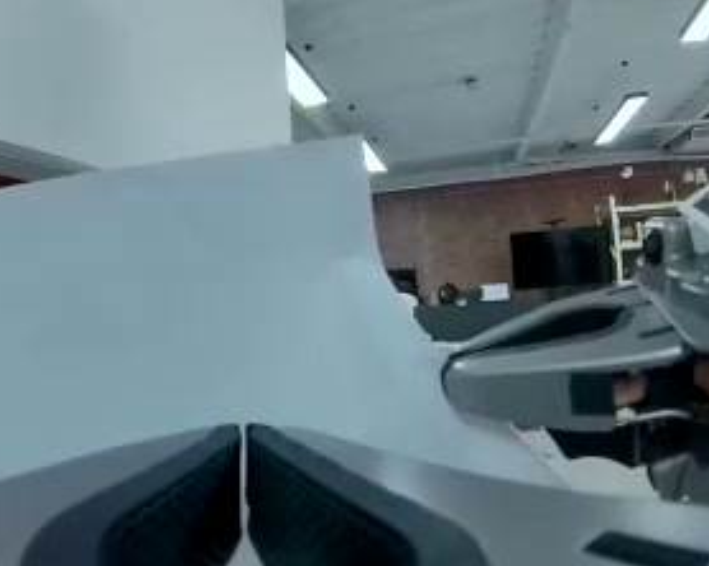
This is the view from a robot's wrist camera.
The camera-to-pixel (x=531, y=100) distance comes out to 3.52 m.
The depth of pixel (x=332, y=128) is 3.85 m.
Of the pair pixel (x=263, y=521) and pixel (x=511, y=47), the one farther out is pixel (x=511, y=47).
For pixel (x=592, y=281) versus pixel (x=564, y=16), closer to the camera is pixel (x=564, y=16).
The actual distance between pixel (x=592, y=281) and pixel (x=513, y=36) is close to 3.01 m.
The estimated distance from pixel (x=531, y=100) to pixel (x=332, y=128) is 1.99 m.
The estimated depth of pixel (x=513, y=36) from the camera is 2.58 m.
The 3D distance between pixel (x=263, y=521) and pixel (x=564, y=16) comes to 3.10 m.
